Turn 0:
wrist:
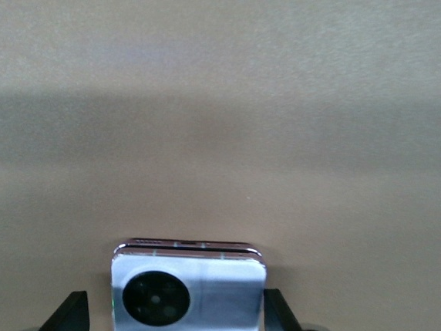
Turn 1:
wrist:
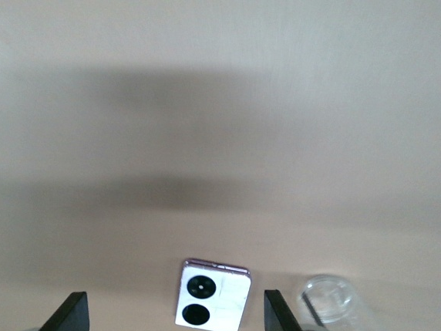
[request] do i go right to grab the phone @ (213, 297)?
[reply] yes
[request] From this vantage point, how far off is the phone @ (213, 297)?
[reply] 33.2cm
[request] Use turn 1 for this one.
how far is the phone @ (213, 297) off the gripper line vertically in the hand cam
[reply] down: 8.3cm
